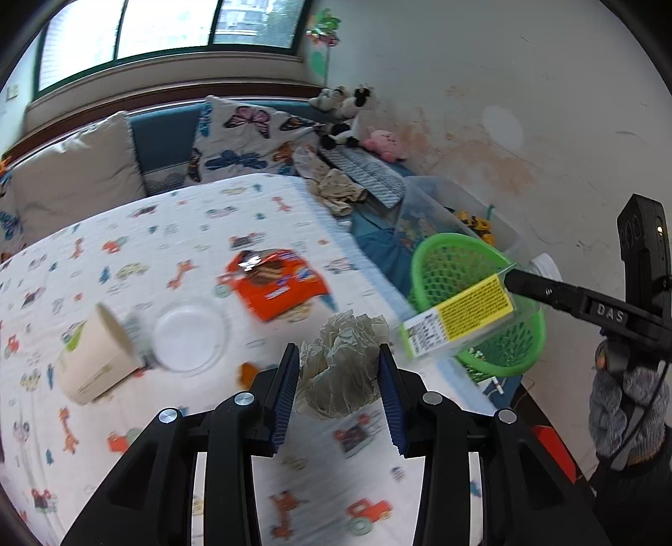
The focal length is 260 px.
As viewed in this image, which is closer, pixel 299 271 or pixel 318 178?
pixel 299 271

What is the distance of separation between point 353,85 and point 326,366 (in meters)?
1.562

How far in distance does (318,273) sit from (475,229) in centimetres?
74.7

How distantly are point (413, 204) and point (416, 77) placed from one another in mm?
691

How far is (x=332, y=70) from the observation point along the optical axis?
1198 millimetres

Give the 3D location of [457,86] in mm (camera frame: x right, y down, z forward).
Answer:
(512, -839, 754)

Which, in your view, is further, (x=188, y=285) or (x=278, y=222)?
(x=278, y=222)

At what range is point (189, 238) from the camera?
0.329m

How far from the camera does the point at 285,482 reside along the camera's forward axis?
16.9 cm

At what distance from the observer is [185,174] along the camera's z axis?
2.985ft

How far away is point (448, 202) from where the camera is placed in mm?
1001

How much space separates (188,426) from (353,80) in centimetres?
161.9

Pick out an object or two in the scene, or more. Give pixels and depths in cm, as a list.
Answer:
- tissue wad (341, 364): 11.8 cm
- bedsheet (176, 234): 32.7 cm

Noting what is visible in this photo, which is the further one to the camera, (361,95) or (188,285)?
(361,95)

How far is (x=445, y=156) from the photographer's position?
3.123 ft

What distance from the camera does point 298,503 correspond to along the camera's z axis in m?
0.158

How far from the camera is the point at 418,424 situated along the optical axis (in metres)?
0.067

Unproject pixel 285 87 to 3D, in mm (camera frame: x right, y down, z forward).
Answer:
(-293, -1164, 1175)
